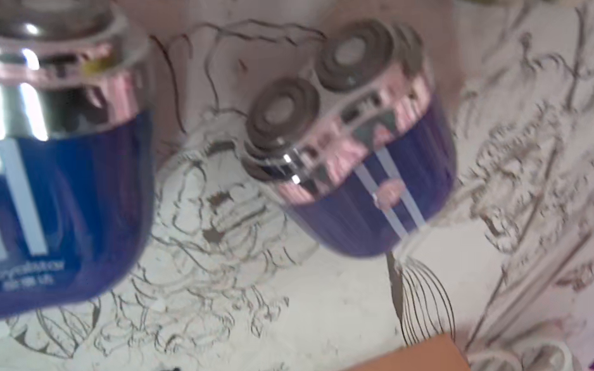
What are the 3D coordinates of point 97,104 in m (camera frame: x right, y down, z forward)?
(-0.035, -0.014, 0.077)

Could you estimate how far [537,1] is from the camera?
142 millimetres

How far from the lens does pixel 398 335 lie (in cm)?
26.4

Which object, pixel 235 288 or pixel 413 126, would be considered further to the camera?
pixel 235 288

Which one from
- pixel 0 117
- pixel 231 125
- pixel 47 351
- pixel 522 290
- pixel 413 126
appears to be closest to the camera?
pixel 0 117

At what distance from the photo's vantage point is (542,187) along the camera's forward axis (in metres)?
0.221

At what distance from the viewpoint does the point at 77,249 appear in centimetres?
9.5

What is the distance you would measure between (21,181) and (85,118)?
0.016m

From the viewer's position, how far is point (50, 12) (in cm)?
7.4

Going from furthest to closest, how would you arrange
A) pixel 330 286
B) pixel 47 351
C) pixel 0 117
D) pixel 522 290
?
pixel 522 290
pixel 330 286
pixel 47 351
pixel 0 117

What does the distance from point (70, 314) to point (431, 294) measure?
182 mm

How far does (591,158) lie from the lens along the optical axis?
0.223 meters

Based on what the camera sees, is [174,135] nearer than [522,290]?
Yes

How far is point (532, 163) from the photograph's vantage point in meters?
0.203

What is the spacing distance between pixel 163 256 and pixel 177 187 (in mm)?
29

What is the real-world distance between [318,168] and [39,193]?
0.189 feet

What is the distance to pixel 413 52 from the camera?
10.1 centimetres

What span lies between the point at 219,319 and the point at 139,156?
111 mm

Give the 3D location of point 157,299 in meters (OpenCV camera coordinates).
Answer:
(-0.051, 0.039, 0.164)

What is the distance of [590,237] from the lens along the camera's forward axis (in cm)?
28.7

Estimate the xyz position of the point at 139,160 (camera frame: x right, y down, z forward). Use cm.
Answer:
(-3.3, -0.5, 9.2)

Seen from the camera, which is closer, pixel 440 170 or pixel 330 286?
pixel 440 170
